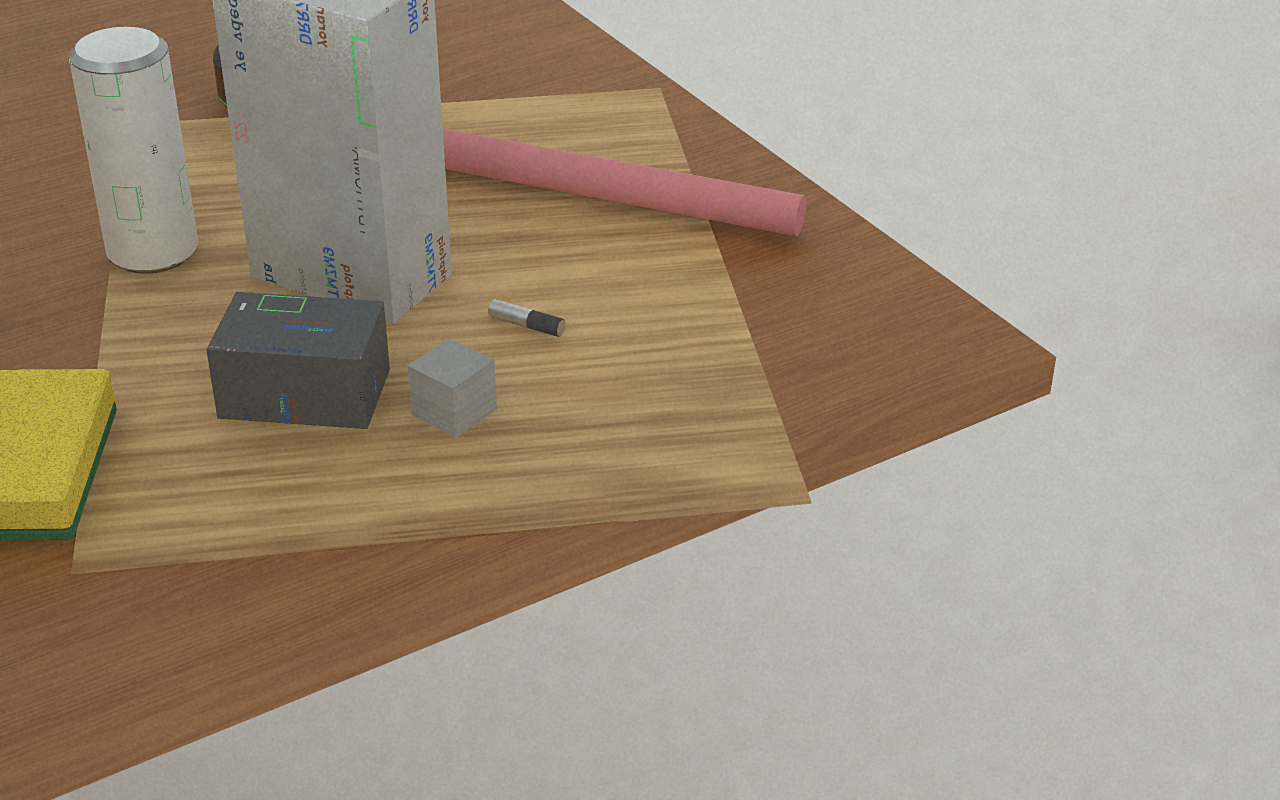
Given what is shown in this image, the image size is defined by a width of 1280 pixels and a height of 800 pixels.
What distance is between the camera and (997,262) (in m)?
2.800

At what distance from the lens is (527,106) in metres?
1.257

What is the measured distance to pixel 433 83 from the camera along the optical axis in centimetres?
100.9

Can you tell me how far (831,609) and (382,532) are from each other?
1342 millimetres

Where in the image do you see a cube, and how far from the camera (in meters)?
(452,387), 0.945 meters

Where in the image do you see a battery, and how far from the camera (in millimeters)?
(526, 317), 1037 millimeters

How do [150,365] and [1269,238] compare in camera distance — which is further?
[1269,238]

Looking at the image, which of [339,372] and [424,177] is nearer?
[339,372]

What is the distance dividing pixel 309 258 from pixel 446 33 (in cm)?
35.4

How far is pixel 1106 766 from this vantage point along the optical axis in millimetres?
1992

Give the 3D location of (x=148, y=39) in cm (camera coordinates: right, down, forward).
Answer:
(-27.0, -19.8, 103.1)

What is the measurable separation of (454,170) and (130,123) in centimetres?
22.3

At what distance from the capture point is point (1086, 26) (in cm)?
346.2

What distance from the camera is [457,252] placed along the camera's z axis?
1108mm

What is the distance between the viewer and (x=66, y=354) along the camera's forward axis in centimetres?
102.3

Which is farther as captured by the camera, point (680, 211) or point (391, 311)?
point (680, 211)

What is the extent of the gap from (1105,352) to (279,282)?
5.774 feet

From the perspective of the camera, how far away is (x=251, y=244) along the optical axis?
1.069 meters

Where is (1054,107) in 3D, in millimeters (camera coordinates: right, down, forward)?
(708, -500, 3202)
